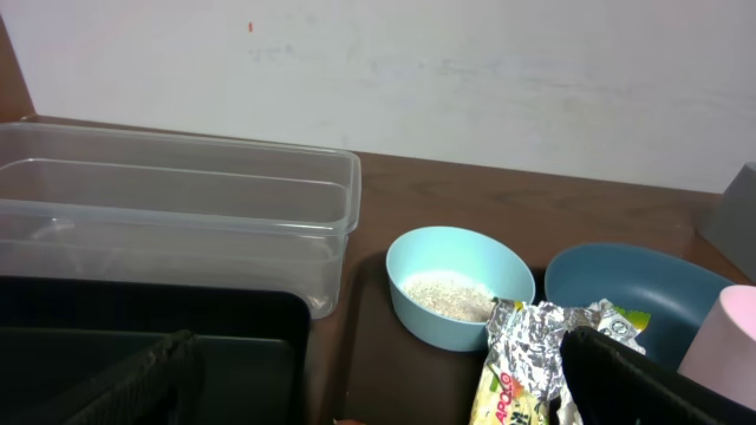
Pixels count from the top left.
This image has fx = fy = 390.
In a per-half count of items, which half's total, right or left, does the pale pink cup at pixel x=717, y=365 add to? right
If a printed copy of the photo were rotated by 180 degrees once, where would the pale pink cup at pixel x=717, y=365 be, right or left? left
